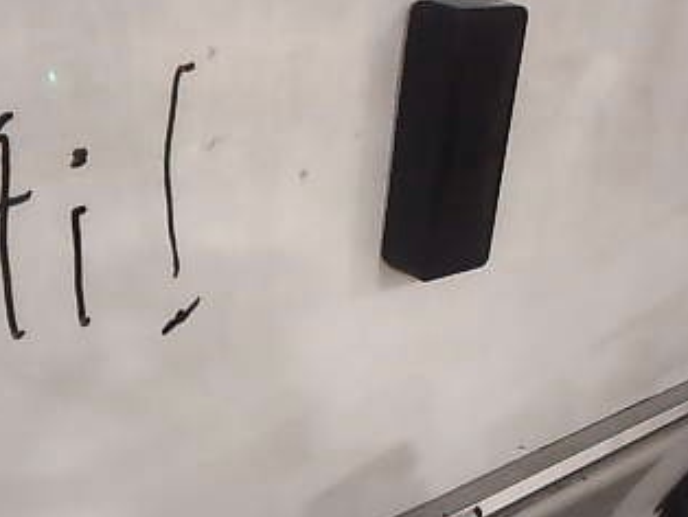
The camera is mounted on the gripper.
| depth at the whiteboard seen at (261, 419) | 17.9 inches |
| farther from lens, the spot at pixel (9, 360) or the eraser seen at (454, 136) | The eraser seen at (454, 136) |
| viewer distance to the spot at pixel (649, 64) | 21.8 inches |
| the eraser seen at (454, 136) ↔ the whiteboard seen at (261, 419) distance | 6.1 inches |
| range to the spot at pixel (257, 154) | 15.7 inches |
| the spot at pixel (191, 270) depth (from camera) | 15.7 inches |
